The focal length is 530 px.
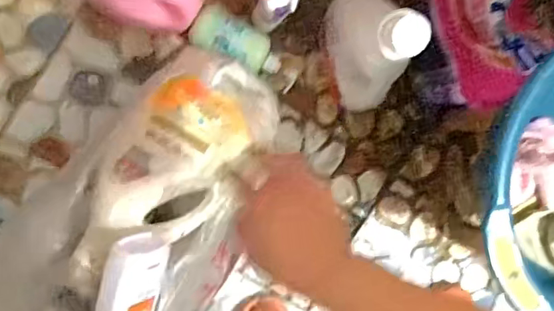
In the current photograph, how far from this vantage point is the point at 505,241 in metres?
0.535

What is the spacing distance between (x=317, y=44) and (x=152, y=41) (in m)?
0.274

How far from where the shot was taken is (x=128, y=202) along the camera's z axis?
2.029 feet

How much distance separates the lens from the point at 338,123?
0.927 meters

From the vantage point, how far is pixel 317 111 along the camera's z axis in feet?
3.015

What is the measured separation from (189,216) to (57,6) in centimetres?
43.7

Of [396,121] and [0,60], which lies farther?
[396,121]

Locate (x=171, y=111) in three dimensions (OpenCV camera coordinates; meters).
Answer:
(-0.131, -0.055, 0.652)

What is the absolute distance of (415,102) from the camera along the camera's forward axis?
933 millimetres

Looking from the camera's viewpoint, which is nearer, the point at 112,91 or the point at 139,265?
the point at 139,265

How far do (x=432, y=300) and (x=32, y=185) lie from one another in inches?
28.72

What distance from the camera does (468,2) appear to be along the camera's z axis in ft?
2.572

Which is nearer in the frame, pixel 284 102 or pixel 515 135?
pixel 515 135

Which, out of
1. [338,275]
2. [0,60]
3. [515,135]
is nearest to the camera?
[338,275]

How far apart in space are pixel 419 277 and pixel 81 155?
2.072 feet

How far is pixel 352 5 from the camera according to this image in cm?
75.2

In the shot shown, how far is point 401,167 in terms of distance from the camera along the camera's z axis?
3.119ft

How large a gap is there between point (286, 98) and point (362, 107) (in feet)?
0.532

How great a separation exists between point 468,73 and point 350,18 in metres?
0.212

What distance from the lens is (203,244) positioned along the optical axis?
656mm

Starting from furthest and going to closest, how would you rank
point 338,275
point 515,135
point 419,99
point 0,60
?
point 419,99 → point 0,60 → point 515,135 → point 338,275

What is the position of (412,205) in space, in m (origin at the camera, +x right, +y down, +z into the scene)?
(0.246, 0.091, 0.956)

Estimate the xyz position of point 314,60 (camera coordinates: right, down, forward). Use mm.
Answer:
(63, -161, 897)
